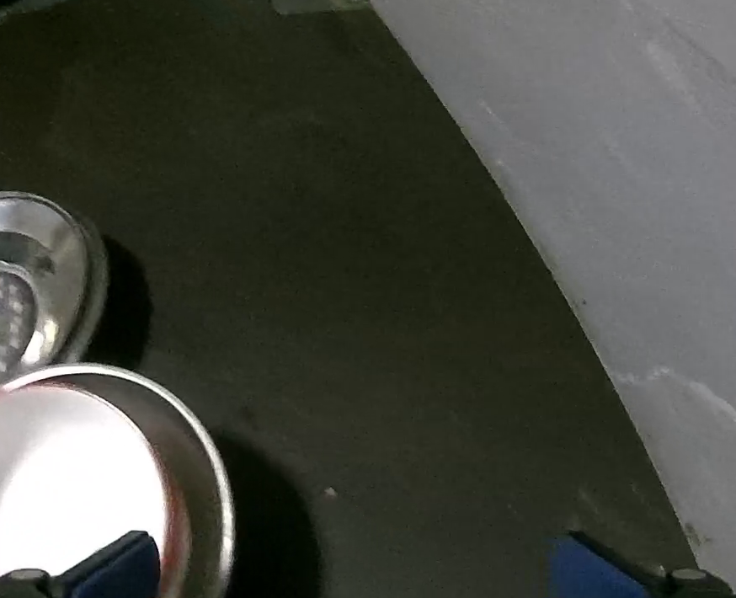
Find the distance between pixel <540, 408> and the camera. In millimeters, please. Along the camera's viewing axis, pixel <540, 408> is 247 millimeters out.
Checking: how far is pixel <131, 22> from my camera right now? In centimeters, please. Seen from the camera, pixel <131, 22> lies at a depth of 50.2 centimeters.
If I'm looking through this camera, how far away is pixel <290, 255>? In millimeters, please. In camera coordinates, pixel <290, 255> has a depth of 304 millimeters.
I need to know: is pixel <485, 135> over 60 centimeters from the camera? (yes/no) no
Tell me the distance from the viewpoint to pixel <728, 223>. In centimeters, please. Looking through the camera, pixel <728, 223> is about 17.3 centimeters away.
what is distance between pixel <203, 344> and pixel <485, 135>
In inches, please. From pixel <203, 344> to pixel <485, 135> it is 7.8 inches.
